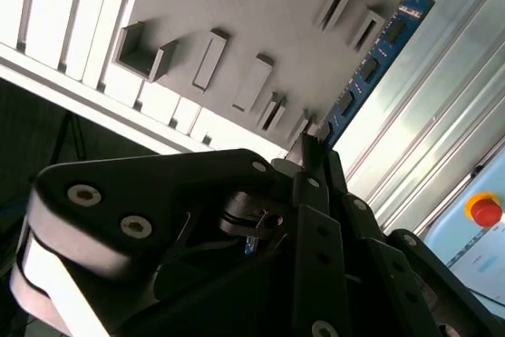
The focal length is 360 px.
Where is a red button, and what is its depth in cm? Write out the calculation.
Pixel: (486, 212)
Endpoints: (475, 202), (496, 223)
Size in the image = sqrt((496 - 475)^2 + (223 - 202)^2) = 30 px
True size ≈ 3.0 cm
Distance = focal length * true size / size in the image = 360 * 3.0 / 30 = 36.0 cm
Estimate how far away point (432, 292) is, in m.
0.110
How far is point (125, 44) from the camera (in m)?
0.309
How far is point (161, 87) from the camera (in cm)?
36.3
